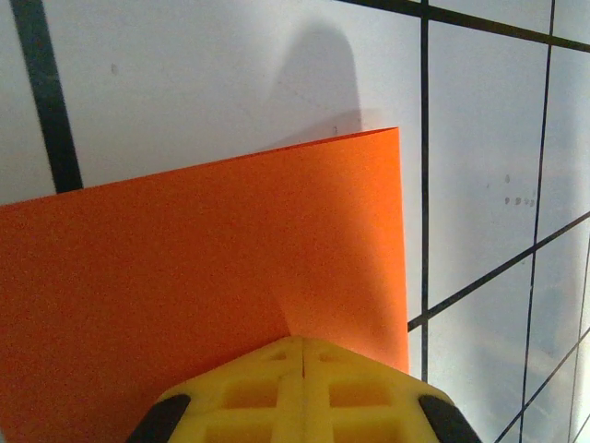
Lining up with the creased orange sheet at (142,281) — what's the left/right and up/down move for the gripper? Report lengths in centimetres. A rough figure will do. Reply in plain English.
Depth aside, aligning with the creased orange sheet needs a move of 3 cm left and 3 cm up.
